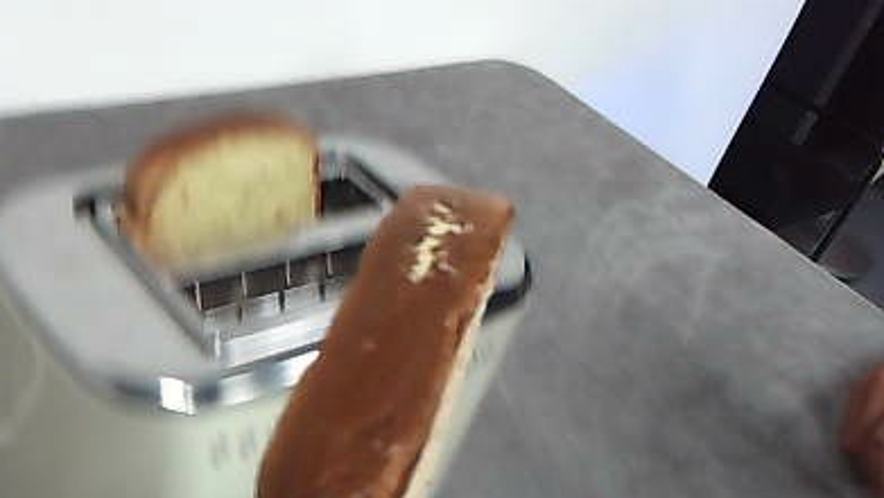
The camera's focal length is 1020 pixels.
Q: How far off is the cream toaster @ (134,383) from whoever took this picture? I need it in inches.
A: About 15.0 inches
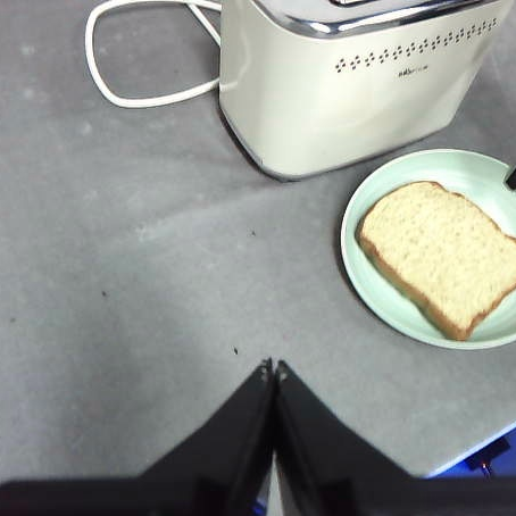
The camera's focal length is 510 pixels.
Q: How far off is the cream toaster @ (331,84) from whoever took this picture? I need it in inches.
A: About 16.3 inches
